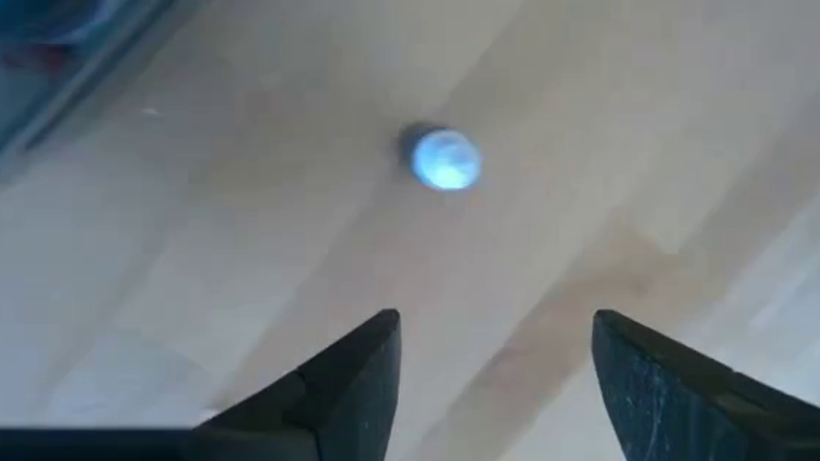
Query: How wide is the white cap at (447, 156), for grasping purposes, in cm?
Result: 2.5 cm
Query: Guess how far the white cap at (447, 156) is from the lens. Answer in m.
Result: 0.164 m
